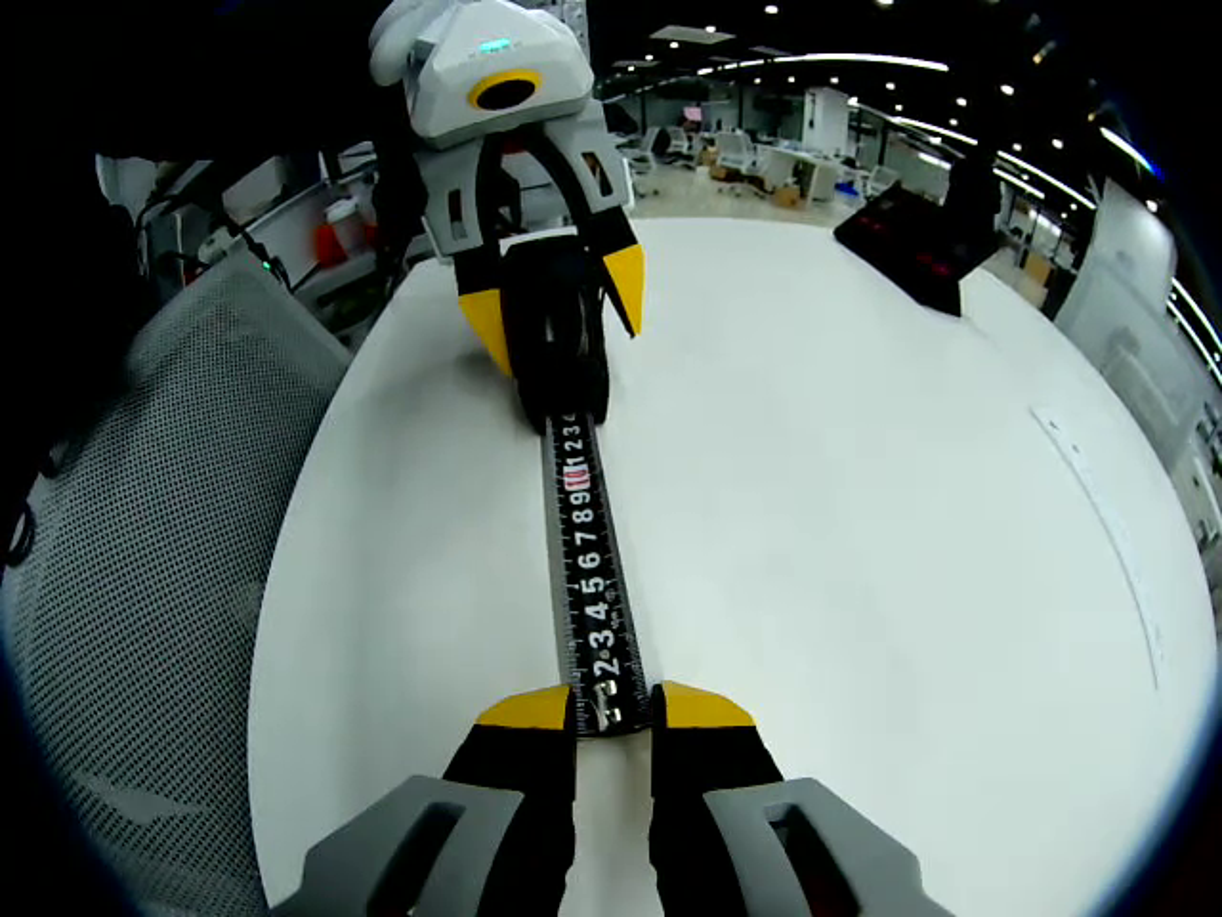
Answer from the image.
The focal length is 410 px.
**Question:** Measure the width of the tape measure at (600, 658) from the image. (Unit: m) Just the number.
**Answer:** 0.024

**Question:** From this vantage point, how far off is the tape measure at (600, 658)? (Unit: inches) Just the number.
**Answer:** 4.7

